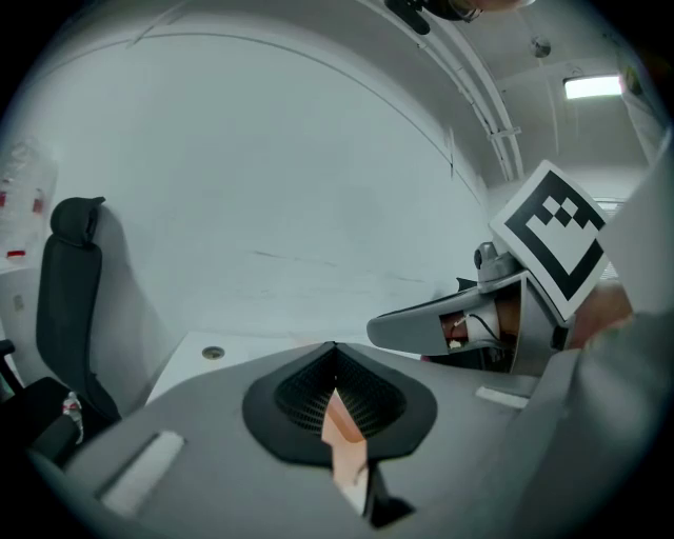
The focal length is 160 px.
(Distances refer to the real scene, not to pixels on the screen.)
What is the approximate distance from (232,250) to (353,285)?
0.520 m

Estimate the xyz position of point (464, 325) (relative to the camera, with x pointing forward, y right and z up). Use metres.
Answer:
(0.078, 0.077, -0.036)

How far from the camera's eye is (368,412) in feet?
0.210

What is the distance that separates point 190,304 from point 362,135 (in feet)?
3.578

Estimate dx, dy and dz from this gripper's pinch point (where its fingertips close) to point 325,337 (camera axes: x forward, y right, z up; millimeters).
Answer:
(570, -58, -267)

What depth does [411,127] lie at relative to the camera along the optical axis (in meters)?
0.906

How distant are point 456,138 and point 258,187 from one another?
7.679ft

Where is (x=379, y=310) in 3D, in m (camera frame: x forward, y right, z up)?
(0.828, 0.230, -0.237)

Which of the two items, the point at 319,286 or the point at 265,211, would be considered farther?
the point at 319,286

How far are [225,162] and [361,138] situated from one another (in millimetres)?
663

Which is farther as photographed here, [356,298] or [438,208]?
[438,208]

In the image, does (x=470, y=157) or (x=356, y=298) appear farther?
(x=470, y=157)

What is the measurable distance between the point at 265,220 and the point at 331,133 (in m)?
0.523

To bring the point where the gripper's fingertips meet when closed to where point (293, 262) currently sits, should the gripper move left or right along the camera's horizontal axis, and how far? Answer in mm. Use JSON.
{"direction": "left", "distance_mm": 174}

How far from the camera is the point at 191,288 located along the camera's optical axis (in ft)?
1.388

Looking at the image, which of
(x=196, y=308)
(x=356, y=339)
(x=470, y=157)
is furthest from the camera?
(x=470, y=157)

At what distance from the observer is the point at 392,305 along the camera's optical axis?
87.4 cm

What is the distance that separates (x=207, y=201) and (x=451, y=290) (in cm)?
175.8

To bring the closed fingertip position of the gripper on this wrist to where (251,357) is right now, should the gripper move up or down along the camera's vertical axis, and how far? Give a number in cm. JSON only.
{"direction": "down", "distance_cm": 22.7}

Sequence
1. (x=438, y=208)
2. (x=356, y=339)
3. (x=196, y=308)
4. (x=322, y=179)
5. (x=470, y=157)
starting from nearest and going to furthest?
(x=196, y=308) → (x=322, y=179) → (x=356, y=339) → (x=438, y=208) → (x=470, y=157)

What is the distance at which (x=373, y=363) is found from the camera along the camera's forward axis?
7.0cm

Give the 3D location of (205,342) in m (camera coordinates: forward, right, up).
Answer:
(0.396, -0.421, -0.246)

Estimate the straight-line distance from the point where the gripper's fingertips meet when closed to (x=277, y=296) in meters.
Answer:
0.520

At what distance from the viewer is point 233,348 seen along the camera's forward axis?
1.379 ft

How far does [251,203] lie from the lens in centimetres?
50.1

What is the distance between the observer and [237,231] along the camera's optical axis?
0.488 m

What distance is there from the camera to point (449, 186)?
1.179m
